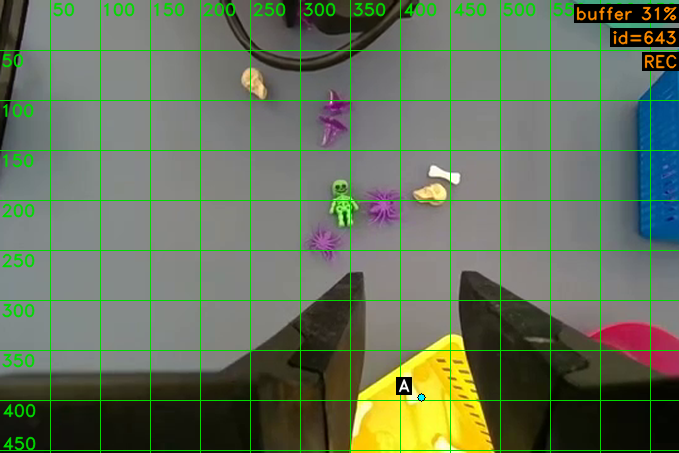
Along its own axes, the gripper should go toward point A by 20 millimetres to the right and 160 millimetres down.
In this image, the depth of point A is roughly 290 millimetres.
